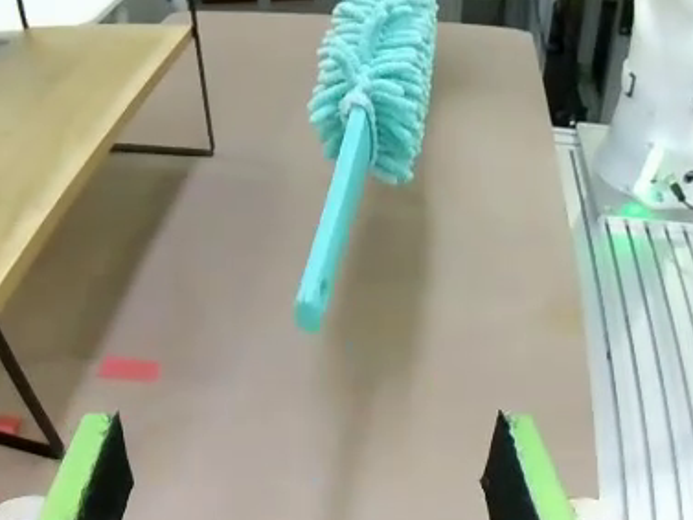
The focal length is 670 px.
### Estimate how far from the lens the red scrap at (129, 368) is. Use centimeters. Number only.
52.2

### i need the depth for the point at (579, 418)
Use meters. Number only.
0.491

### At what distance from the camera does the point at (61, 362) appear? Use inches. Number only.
20.6

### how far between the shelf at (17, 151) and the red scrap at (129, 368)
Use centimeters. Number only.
19.7

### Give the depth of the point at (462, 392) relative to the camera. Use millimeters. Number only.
511

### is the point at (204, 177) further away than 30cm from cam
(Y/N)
Y.

